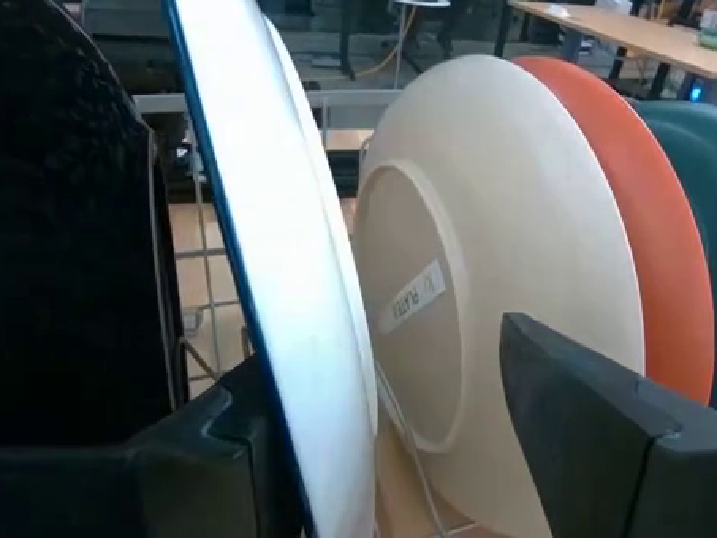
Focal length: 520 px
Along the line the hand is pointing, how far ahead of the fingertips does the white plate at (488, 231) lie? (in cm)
5 centimetres from the fingertips.
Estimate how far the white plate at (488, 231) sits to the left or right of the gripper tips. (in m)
Roughly 0.02 metres right for the white plate at (488, 231).
